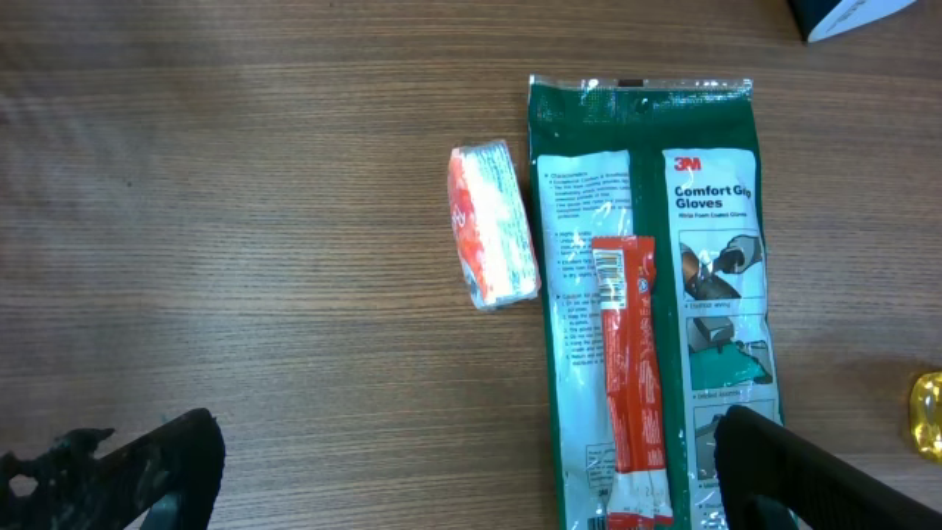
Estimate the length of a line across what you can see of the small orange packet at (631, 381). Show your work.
Physical span ≈ 2.8 cm
Edge pixels: (607, 383), (660, 380)
Apparent span = √((660 - 607)² + (383 - 380)²) = 53 px
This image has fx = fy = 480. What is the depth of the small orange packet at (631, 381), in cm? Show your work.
Distance from the camera = focal length · physical span / apparent span = 480 · 2.8 / 53 = 25.4 cm
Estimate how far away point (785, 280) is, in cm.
28.2
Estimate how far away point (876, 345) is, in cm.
28.5
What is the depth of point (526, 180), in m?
0.268
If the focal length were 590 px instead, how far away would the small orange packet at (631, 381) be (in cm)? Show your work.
Distance from the camera = focal length · physical span / apparent span = 590 · 2.8 / 53 = 31.2 cm
